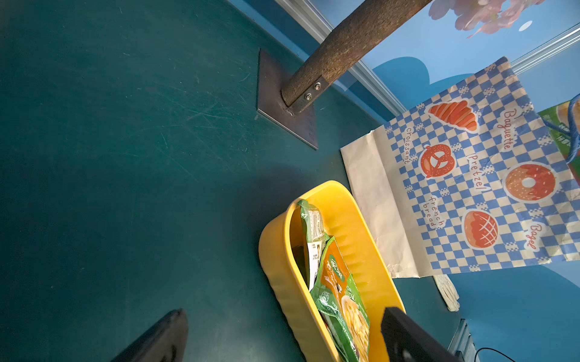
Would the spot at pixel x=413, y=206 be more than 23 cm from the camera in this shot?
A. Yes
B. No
A
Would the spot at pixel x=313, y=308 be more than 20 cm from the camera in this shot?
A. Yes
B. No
B
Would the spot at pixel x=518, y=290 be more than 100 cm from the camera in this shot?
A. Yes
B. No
B
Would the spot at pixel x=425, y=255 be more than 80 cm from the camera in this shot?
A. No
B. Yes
A
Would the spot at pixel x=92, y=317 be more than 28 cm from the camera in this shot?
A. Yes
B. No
B
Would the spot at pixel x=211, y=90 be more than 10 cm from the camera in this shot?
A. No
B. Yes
B
